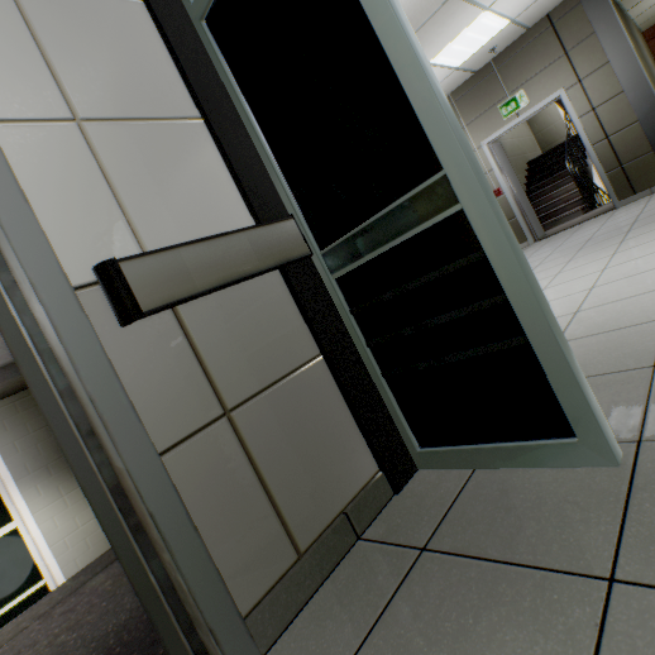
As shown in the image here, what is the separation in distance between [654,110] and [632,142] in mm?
472

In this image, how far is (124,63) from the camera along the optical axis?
1367mm

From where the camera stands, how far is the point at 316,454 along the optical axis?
4.72ft

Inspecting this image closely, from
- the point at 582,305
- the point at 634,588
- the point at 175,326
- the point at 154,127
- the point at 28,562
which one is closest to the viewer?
the point at 634,588

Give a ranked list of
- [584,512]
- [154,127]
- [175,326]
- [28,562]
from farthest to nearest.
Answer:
[28,562] → [154,127] → [175,326] → [584,512]

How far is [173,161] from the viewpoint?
54.6 inches

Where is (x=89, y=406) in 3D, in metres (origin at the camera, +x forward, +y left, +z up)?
(1.09, 0.61, -0.20)

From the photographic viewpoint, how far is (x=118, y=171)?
1261mm

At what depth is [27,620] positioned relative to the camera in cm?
228

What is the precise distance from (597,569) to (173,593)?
1.06m

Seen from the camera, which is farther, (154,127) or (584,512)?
(154,127)

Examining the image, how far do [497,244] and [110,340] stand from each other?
3.61 feet

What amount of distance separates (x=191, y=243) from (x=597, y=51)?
749 cm

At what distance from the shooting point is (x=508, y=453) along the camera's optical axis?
1350mm

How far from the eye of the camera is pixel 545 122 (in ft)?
38.0

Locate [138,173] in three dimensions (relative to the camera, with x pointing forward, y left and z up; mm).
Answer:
(1299, 608, 499)

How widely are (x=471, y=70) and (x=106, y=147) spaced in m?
7.55

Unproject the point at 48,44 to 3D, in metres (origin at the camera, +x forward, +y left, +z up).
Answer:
(1.23, 0.86, 0.87)

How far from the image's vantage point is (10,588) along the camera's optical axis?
5667mm

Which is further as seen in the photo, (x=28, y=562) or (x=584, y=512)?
(x=28, y=562)

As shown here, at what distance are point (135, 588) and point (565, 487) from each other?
1266 millimetres

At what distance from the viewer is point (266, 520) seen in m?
1.27

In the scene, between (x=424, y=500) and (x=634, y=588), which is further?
(x=424, y=500)
